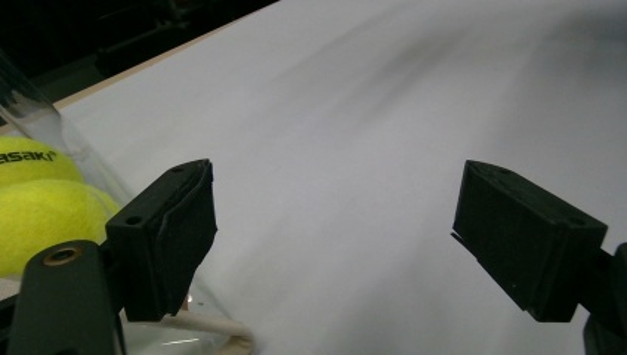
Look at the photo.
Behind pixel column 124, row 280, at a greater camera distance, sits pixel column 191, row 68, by 12.5 inches.
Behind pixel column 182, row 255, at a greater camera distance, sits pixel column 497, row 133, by 5.3 inches.
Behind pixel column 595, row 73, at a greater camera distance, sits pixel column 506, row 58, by 1.5 inches.
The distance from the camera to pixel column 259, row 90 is 12.3 inches.
